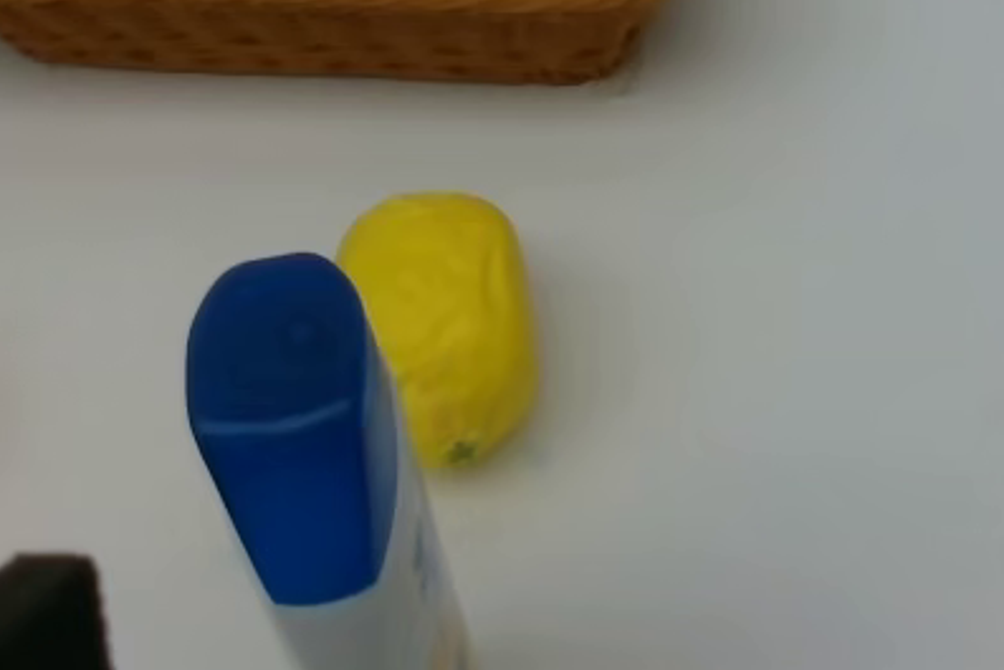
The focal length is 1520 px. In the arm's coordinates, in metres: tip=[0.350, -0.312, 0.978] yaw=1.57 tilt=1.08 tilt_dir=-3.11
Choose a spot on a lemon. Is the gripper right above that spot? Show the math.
Lemon: at (443, 324)
Going straight down, the gripper lands: below the picture
Offset right in the picture ~ -0.068 m
Offset up in the picture ~ 0.192 m
Picture right, in the arm's axes = (cos(yaw), sin(yaw)) = (cos(1.57), sin(1.57)) = (0.001, 1.000)
Picture up, in the arm's axes = (-sin(yaw), cos(yaw)) = (-1.000, 0.001)
Move = offset right * picture right + offset up * picture up = -0.068 * (0.001, 1.000) + 0.192 * (-1.000, 0.001) = (-0.192, -0.068) m
Target = tip + move = (0.350, -0.312) + (-0.192, -0.068) = (0.158, -0.380) m
Length of the move = sqrt((-0.192)**2 + (-0.068)**2) = 0.204 m
Lined up (within 0.02 m)? 0.204 >= 0.02, so no
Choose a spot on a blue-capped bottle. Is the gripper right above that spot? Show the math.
Blue-capped bottle: at (340, 532)
Going straight down, the gripper lands: below the picture
Offset right in the picture ~ -0.062 m
Offset up in the picture ~ 0.075 m
Picture right, in the arm's axes = (cos(yaw), sin(yaw)) = (cos(1.57), sin(1.57)) = (0.001, 1.000)
Picture up, in the arm's axes = (-sin(yaw), cos(yaw)) = (-1.000, 0.001)
Move = offset right * picture right + offset up * picture up = -0.062 * (0.001, 1.000) + 0.075 * (-1.000, 0.001) = (-0.075, -0.062) m
Target = tip + move = (0.350, -0.312) + (-0.075, -0.062) = (0.275, -0.374) m
Length of the move = sqrt((-0.075)**2 + (-0.062)**2) = 0.097 m
Lined up (within 0.02 m)? 0.097 >= 0.02, so no
